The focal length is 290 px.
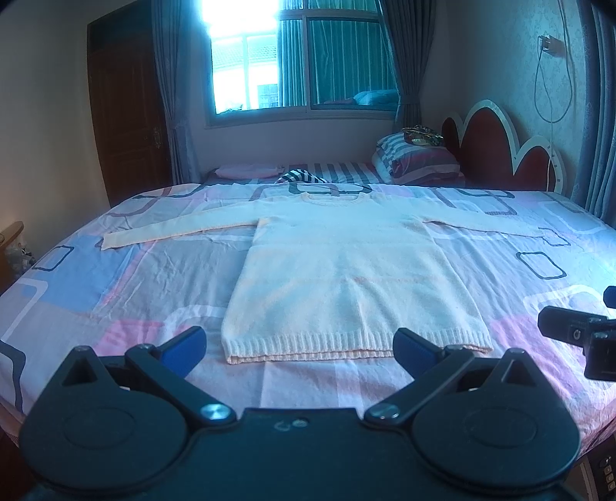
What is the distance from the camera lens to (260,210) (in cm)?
70.4

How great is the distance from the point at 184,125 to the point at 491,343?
238.0cm

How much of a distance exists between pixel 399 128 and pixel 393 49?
2.211 ft

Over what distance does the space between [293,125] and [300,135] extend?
10.1cm

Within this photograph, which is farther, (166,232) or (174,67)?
(174,67)

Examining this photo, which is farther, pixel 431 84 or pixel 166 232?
pixel 431 84

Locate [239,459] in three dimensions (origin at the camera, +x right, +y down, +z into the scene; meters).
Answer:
(-0.012, 0.039, 0.046)

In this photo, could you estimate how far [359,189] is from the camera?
32.99 inches

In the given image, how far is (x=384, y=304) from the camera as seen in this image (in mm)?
396

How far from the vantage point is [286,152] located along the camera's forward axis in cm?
218.7

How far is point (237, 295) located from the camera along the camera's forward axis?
41.9cm

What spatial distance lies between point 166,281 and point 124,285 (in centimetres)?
8.3

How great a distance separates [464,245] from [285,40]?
7.304 feet

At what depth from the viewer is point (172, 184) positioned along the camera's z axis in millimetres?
2231

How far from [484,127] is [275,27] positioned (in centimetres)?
176.5

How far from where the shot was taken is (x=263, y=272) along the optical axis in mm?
467

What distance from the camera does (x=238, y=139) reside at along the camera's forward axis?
6.985 ft

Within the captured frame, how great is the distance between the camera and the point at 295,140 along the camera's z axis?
213.6cm

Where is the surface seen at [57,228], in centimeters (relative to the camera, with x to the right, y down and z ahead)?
(-204.1, -29.6, 174.9)

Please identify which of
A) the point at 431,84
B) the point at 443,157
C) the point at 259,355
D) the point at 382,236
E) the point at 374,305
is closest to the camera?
the point at 259,355

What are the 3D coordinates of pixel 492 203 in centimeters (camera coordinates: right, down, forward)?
(58.8, -18.5, 72.5)

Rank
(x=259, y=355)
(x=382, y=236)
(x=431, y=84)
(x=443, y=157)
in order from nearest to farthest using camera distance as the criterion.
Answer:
(x=259, y=355)
(x=382, y=236)
(x=443, y=157)
(x=431, y=84)

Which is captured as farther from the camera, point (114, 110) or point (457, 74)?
point (114, 110)
